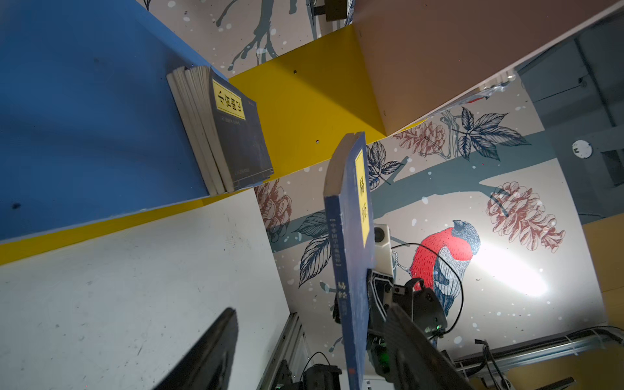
Operator: need to line the fingers up with the yellow label near (x=228, y=100), which way, left or right?
Robot: left
Operator: Would the hand remain short of the yellow label near (x=228, y=100) following a 0.58m forward move along its axis? (Y/N)
Robot: N
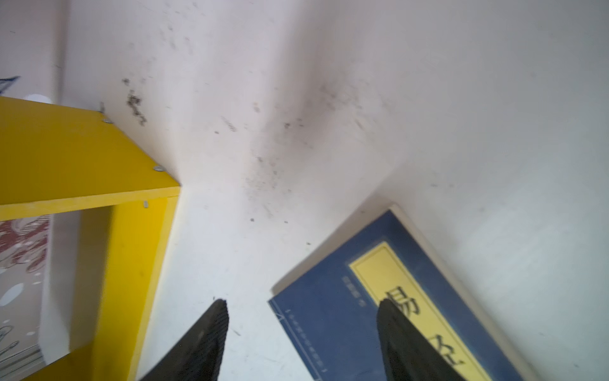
Operator: need to line the fingers up with the yellow label, which way, left or right?
Robot: right
Operator: Would the hand remain short of the yellow label following a 0.012m forward move along its axis? (Y/N)
Robot: Y
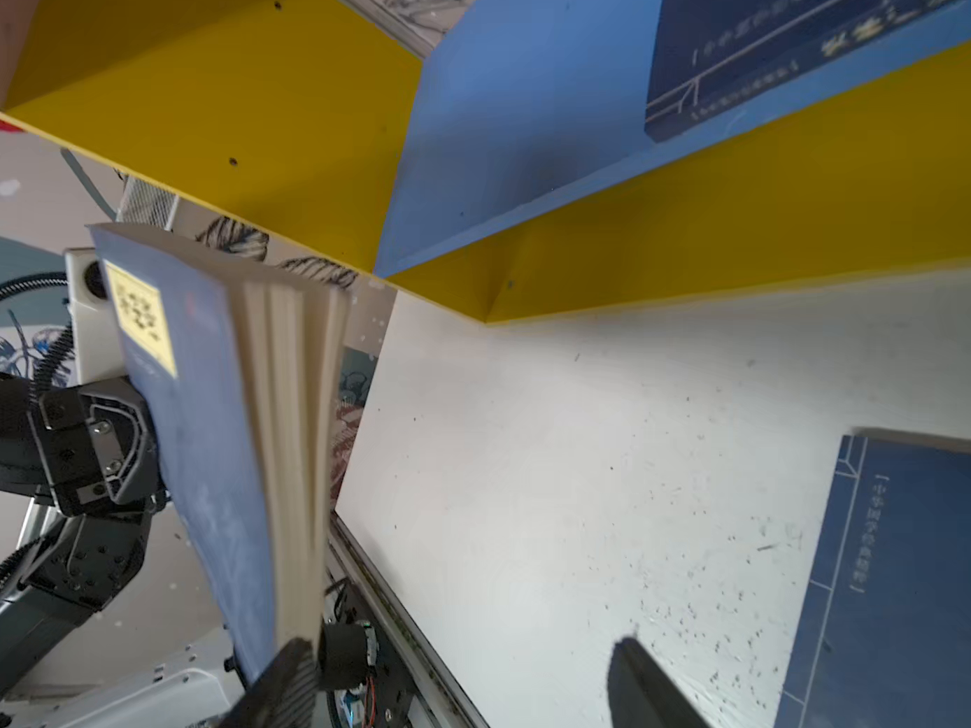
Operator: need to line the fingers up with the book near (x=956, y=684), which way, left or right?
Robot: right
Operator: Would the hand remain short of the book near (x=956, y=684) following a 0.064m forward move along its axis? (Y/N)
Robot: N
